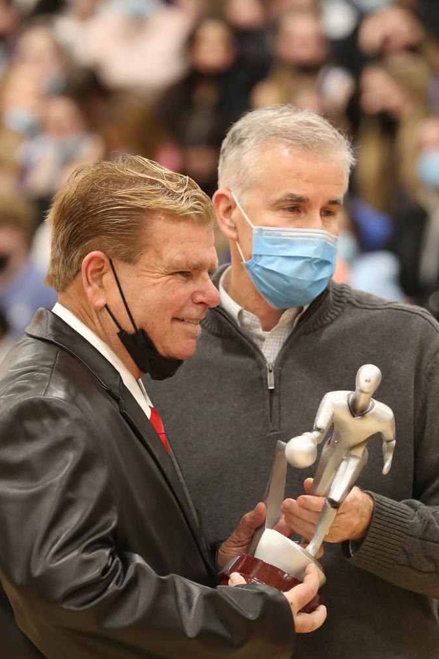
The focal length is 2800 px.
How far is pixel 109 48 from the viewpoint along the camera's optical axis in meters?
18.4

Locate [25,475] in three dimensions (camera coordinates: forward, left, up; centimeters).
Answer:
(425, 29, -22)

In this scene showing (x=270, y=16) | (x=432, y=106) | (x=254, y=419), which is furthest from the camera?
(x=270, y=16)

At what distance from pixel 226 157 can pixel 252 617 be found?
1531mm

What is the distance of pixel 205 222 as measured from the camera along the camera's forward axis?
473cm

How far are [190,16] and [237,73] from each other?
1.79 m

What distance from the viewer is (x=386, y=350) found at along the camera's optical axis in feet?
17.6

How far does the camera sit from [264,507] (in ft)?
16.6

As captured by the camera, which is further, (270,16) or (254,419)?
(270,16)

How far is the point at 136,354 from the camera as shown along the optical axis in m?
4.71

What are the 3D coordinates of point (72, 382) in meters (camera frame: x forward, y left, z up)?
(4.51, 0.24, -0.09)

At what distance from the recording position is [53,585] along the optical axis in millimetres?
4088

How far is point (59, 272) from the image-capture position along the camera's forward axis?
4.74 m

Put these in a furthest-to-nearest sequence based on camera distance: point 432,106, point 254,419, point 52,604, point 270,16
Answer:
point 270,16
point 432,106
point 254,419
point 52,604

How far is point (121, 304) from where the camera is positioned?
4635 mm

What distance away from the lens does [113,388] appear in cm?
462

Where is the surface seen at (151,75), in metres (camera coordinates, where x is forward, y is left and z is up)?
(17.81, 0.43, 1.61)

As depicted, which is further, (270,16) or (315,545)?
(270,16)

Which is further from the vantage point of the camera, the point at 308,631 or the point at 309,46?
the point at 309,46

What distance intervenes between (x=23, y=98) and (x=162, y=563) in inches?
518

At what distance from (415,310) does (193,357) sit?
0.47 meters

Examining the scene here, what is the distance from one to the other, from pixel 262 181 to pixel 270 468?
56 cm

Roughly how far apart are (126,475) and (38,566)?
0.42 m
